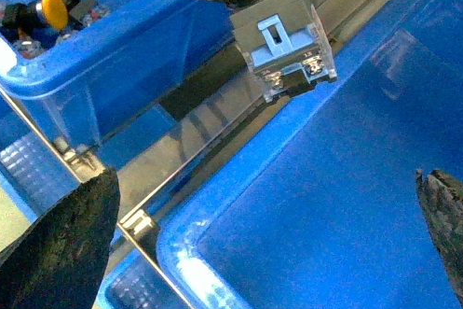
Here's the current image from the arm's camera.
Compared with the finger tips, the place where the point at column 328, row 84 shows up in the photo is higher.
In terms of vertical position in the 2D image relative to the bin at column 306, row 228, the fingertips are further up.
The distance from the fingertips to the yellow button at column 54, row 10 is 14 inches.
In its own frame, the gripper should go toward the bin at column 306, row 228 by 2 inches to the right and 9 inches down.
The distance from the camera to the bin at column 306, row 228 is 14 inches.
